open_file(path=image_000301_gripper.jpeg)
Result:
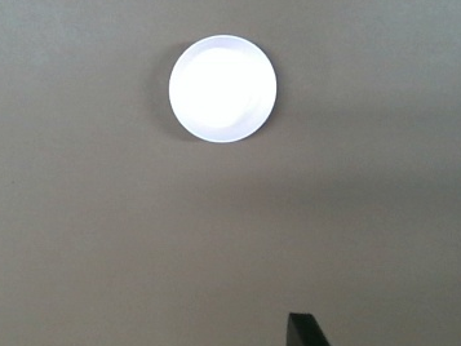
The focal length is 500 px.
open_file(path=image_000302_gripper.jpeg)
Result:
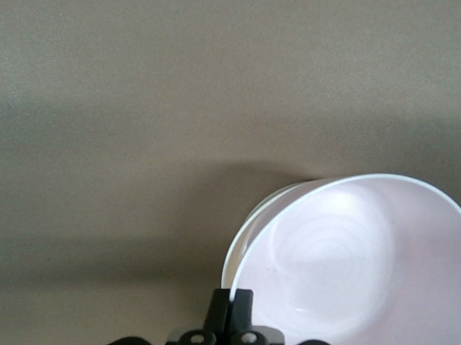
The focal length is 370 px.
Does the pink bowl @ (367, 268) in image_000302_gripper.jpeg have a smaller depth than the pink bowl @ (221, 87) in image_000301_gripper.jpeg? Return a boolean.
true
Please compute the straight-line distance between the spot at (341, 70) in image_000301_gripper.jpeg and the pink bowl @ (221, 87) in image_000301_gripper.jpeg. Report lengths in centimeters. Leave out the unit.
14.4
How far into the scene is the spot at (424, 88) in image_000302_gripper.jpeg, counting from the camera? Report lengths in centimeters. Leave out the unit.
22.3
